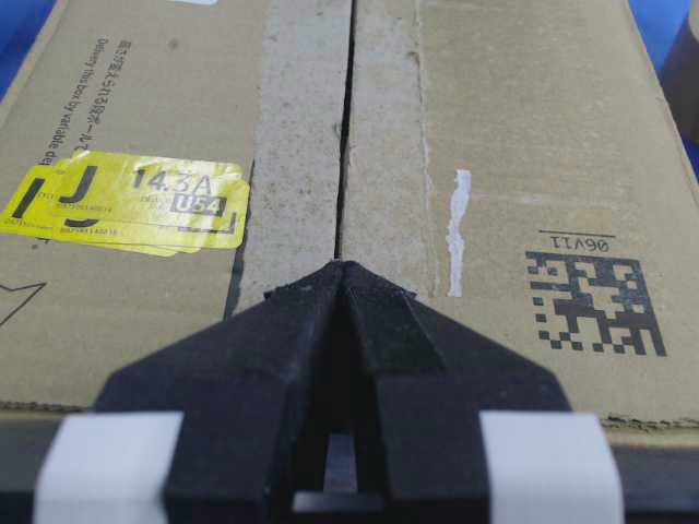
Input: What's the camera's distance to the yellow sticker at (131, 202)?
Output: 154 mm
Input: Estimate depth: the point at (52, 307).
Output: 139 mm
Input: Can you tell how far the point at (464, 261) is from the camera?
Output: 149 mm
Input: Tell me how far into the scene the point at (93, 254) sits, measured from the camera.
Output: 146 mm
